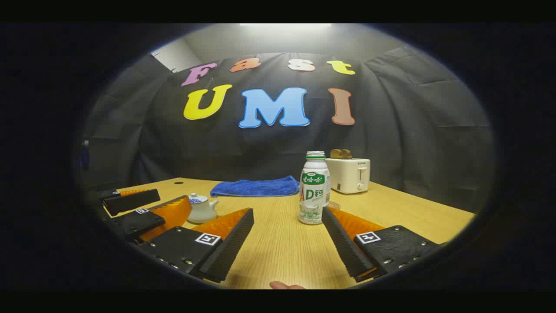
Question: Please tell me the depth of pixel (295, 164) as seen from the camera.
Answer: 70 cm.

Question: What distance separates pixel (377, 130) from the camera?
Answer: 61 cm.

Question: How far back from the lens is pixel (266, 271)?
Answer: 13 cm.

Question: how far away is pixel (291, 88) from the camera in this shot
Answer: 64 cm.

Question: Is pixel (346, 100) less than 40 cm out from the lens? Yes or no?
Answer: No.

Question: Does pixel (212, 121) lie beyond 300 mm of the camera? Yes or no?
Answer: Yes.

